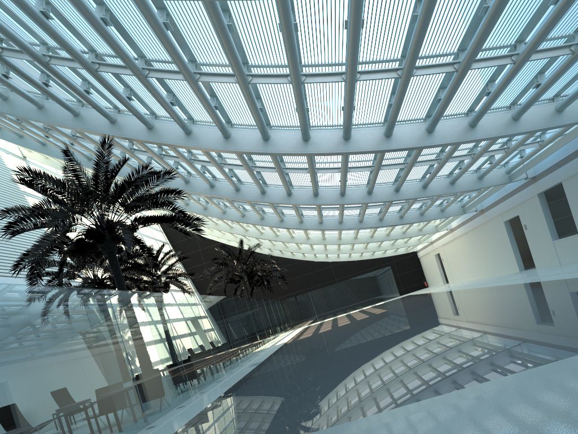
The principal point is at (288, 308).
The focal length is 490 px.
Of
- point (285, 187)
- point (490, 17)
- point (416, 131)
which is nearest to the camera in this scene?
point (490, 17)

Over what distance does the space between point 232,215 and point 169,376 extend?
14.6 meters

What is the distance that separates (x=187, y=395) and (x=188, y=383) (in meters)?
0.40

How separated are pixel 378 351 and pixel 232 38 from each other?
6.12 metres

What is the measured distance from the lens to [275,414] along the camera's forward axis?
6.52 m

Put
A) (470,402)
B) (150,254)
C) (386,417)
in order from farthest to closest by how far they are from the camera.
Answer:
(150,254)
(386,417)
(470,402)

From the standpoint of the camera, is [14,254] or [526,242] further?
[526,242]

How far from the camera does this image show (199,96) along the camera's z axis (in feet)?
30.9

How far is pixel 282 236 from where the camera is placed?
3002cm

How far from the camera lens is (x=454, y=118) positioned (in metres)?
11.4

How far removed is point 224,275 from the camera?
98.8 ft

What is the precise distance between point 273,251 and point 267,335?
56.6ft

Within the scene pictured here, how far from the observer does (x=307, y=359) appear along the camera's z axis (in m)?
12.5

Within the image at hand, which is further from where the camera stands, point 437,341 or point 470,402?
point 437,341

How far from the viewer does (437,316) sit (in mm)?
13070

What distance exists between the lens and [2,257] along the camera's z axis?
18.5 metres

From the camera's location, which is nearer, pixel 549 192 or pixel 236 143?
pixel 236 143

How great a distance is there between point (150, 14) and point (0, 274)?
46.7ft

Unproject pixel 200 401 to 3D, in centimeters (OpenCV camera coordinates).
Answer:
(-192, 200, 1062)

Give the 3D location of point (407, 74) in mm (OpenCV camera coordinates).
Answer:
(2013, -3956, 8337)

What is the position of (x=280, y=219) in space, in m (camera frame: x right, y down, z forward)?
(-0.39, -4.23, 23.37)

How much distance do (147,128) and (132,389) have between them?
6625 millimetres

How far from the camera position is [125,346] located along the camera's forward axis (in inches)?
362
